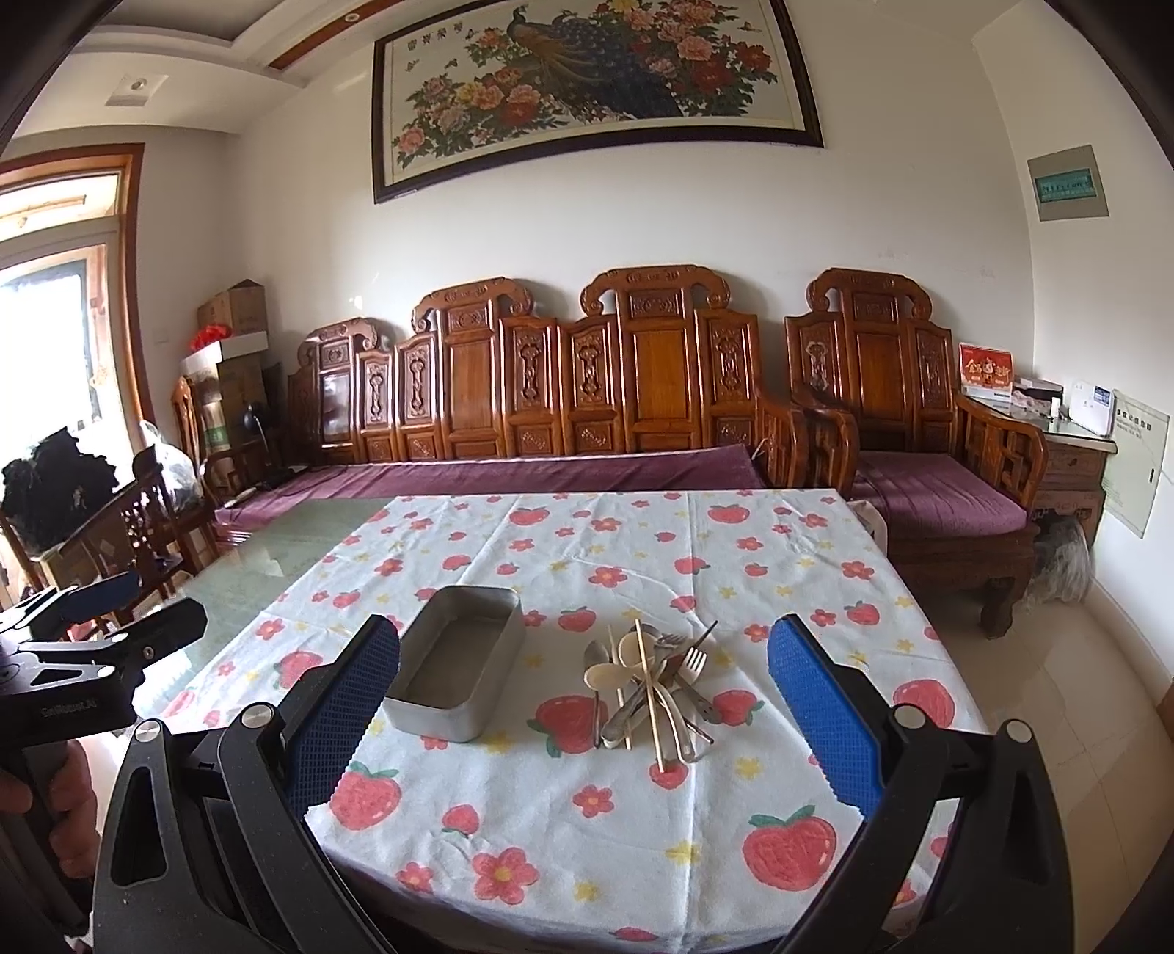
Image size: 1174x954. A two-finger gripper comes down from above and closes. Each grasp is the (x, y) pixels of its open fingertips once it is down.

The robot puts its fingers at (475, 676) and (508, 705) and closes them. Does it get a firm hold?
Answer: Yes

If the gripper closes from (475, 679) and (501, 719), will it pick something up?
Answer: Yes

